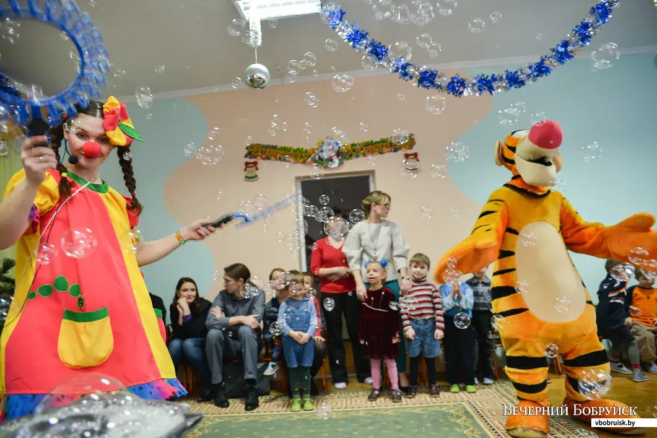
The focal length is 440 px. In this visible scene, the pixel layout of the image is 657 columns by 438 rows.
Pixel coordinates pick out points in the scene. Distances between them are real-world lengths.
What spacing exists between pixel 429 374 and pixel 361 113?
2.58m

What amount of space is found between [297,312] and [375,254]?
2.29ft

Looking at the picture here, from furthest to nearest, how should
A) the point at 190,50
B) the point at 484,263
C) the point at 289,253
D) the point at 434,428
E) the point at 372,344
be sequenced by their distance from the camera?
the point at 289,253, the point at 190,50, the point at 372,344, the point at 434,428, the point at 484,263

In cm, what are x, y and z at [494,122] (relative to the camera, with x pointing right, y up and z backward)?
(161, 94, -423)

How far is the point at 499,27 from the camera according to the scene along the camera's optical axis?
370 centimetres

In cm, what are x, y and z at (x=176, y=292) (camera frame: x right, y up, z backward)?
(-127, -61, -364)

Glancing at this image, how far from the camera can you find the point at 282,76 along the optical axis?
4.31m

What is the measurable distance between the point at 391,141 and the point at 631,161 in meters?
2.31

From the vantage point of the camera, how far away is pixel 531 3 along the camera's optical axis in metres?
3.41

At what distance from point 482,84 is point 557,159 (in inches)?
23.8

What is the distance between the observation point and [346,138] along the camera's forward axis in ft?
14.3

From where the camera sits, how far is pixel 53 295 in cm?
97

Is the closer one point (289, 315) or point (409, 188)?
point (289, 315)

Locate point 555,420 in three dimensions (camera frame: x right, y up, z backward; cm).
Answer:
(112, -100, -216)

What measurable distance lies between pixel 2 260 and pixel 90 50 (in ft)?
11.6

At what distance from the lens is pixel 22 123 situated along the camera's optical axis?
965 millimetres

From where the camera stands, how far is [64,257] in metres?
0.98

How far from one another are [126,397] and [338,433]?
1.74m

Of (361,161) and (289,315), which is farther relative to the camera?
(361,161)

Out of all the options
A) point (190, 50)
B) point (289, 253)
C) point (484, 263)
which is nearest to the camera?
point (484, 263)

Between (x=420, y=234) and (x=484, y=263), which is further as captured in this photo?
(x=420, y=234)

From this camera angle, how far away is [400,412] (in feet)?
8.55

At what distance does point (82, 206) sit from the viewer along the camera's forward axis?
3.51 feet
